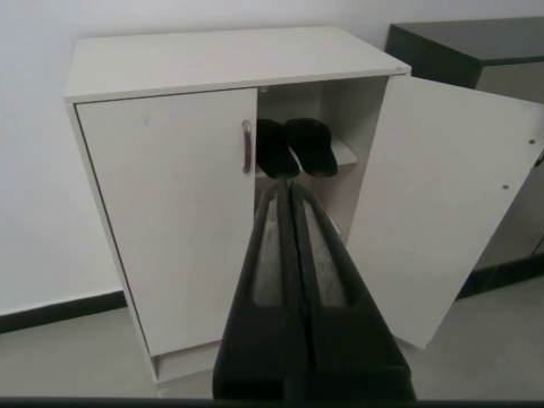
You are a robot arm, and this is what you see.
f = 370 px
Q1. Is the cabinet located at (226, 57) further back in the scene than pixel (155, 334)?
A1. no

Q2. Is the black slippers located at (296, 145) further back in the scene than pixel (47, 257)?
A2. no

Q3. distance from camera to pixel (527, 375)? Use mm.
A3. 1193 millimeters

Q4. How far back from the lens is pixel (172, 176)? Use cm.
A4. 58.7 centimeters

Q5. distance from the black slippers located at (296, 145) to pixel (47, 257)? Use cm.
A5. 71.7 centimeters

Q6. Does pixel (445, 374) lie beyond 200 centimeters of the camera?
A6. no

